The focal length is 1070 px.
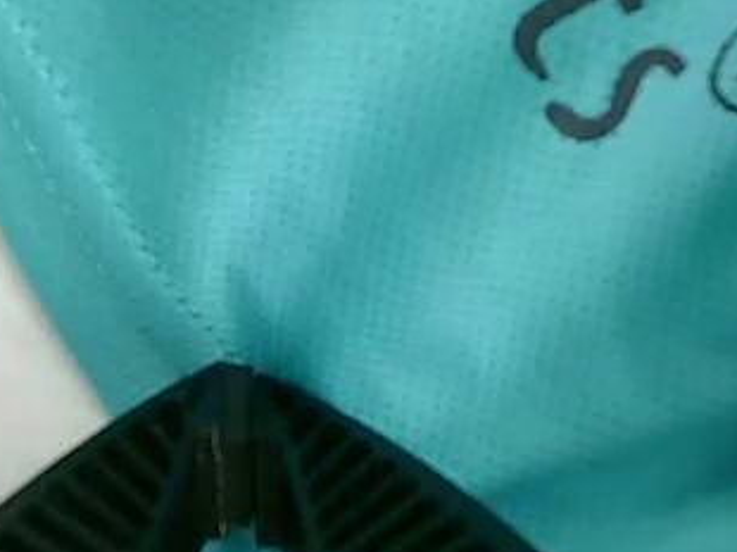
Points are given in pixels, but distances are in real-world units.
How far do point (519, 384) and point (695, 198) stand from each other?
0.092 ft

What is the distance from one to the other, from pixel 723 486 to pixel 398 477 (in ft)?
0.16

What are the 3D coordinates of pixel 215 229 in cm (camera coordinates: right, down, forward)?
(-1.7, -0.5, 11.8)

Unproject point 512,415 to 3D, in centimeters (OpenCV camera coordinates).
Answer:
(1.6, 1.6, 12.5)

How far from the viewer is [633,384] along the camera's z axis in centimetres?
12.4

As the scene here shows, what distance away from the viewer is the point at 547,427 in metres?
0.12

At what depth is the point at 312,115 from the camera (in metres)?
0.12

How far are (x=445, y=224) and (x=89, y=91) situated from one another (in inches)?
1.65

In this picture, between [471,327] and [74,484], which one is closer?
[74,484]

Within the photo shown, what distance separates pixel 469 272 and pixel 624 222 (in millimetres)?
17

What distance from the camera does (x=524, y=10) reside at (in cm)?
10.8

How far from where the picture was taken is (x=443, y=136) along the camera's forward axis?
0.382ft

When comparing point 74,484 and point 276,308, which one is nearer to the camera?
point 74,484

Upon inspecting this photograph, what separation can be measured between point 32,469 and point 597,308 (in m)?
0.07

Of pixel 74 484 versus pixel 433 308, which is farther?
pixel 433 308

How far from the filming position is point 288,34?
0.371 ft

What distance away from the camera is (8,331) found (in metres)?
0.12

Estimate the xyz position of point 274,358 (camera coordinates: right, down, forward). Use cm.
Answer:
(-1.1, 0.9, 12.4)

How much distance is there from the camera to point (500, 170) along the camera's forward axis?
0.12 m

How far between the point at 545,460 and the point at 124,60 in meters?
0.07

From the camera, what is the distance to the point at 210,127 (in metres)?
0.12
